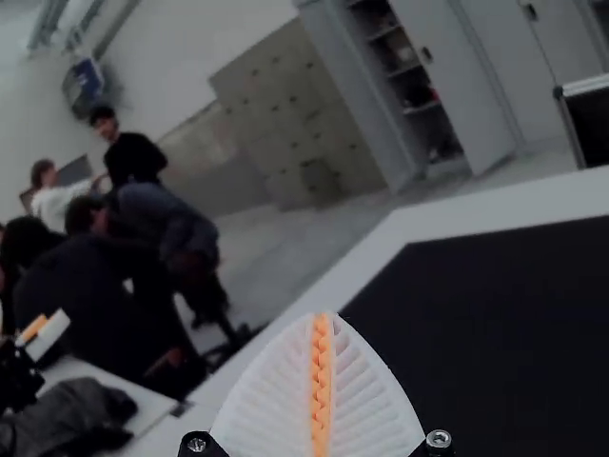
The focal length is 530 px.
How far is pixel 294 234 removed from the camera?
4.877m

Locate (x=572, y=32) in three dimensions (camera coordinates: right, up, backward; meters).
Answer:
(1.722, 1.354, -2.795)

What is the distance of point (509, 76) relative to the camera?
11.061 feet

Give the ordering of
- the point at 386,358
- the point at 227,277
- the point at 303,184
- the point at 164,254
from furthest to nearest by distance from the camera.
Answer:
the point at 303,184 > the point at 227,277 > the point at 164,254 > the point at 386,358

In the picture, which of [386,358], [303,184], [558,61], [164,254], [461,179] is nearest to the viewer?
[386,358]

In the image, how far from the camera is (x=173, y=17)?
543.0 cm

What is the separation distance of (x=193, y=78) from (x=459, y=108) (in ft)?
11.282

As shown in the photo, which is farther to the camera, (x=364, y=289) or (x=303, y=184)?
(x=303, y=184)

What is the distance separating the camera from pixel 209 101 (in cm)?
574.8

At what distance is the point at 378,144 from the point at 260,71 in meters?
1.634

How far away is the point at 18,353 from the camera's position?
0.385 meters

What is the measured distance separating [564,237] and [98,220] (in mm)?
2093

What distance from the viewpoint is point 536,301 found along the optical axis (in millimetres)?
688

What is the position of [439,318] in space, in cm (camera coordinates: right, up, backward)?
(19.8, -12.5, -79.2)

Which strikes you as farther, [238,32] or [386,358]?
[238,32]

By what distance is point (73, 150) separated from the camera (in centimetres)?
682.1

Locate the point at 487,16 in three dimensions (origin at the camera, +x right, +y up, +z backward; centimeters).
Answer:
(124.0, 155.7, -319.8)

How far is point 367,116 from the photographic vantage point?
405.1 cm

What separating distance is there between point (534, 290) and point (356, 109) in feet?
11.320

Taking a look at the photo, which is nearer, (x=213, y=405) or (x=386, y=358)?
(x=386, y=358)

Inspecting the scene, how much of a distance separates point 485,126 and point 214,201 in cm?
396.1

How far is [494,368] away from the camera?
23.86 inches

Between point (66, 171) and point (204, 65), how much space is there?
8.920ft
